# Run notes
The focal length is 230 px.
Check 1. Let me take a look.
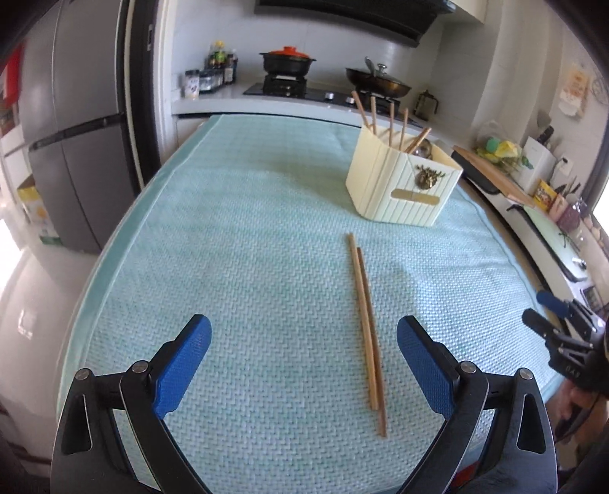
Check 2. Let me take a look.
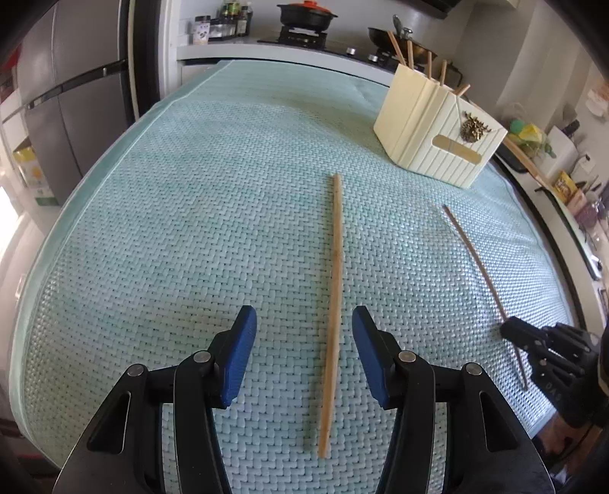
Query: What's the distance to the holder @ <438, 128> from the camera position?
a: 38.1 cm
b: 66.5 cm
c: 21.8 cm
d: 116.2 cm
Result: c
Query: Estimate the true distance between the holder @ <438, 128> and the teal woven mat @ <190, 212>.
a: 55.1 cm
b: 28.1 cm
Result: b
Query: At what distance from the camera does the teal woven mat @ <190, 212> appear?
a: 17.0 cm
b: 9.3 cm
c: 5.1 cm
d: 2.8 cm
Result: a
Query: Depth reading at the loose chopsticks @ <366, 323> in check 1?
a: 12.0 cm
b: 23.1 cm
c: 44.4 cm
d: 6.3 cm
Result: b
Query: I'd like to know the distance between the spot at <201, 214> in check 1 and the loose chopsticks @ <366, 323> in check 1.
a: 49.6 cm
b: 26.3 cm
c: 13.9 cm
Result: b
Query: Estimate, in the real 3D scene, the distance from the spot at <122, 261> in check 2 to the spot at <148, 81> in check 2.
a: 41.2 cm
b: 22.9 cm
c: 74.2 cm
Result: c
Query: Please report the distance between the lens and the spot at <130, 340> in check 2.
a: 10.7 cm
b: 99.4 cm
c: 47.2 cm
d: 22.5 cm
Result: a
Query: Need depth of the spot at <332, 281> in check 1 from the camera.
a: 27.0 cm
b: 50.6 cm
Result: a
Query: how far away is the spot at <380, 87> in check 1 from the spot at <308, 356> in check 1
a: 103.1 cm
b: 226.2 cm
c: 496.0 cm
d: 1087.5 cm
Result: a
